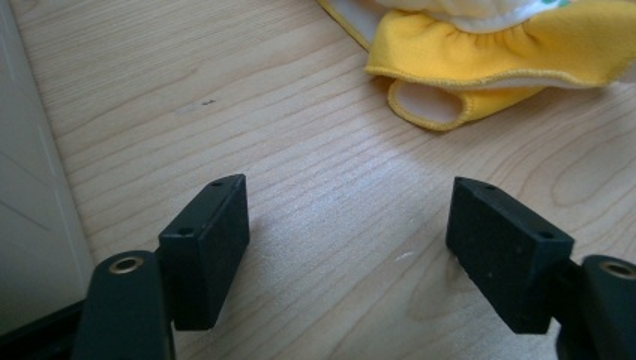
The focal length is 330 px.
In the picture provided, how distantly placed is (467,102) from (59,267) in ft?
0.430

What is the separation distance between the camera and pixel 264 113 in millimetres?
132

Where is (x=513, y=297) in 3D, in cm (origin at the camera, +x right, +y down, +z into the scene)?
(4.1, 2.5, 6.8)

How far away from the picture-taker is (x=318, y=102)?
0.442ft

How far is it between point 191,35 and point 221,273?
5.07 inches

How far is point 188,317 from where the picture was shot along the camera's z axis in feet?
0.220

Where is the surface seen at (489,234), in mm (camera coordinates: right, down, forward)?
(40, 13, 75)

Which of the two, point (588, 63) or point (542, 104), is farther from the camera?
point (542, 104)

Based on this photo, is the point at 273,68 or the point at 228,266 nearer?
the point at 228,266

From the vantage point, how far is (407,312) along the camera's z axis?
0.096 metres

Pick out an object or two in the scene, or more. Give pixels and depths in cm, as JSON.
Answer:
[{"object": "yellow ruffled cuff", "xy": [480, 68], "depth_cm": 12.0}]

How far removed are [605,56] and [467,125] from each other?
0.045m

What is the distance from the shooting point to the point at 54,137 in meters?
0.124

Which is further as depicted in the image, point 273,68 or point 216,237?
point 273,68

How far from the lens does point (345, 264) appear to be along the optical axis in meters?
0.103

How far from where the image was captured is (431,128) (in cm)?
12.5

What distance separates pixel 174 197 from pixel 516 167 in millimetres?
124

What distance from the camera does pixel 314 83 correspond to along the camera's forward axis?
0.460 ft
